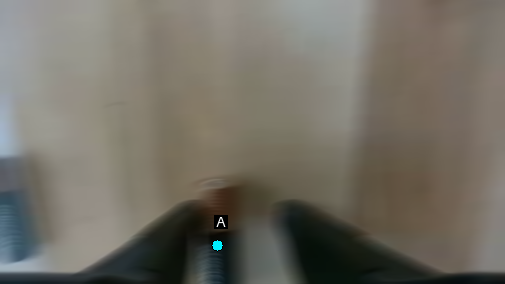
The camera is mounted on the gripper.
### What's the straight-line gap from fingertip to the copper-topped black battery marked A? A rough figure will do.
2 centimeters.

